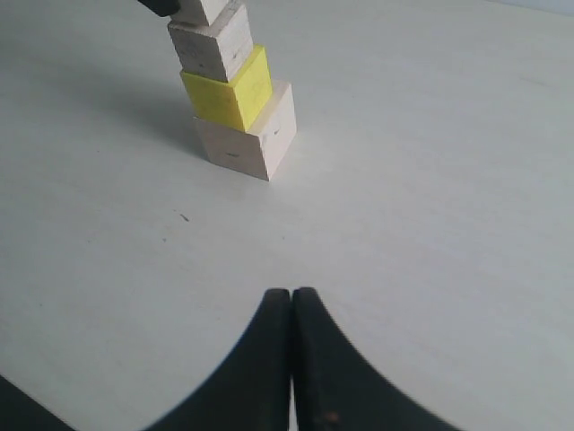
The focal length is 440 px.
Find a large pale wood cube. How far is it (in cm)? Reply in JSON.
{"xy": [254, 152], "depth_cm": 47.2}
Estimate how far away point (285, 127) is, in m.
0.505
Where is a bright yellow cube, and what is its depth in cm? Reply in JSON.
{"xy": [231, 103], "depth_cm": 41.8}
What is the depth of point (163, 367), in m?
0.412
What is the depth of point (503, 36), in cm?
59.3
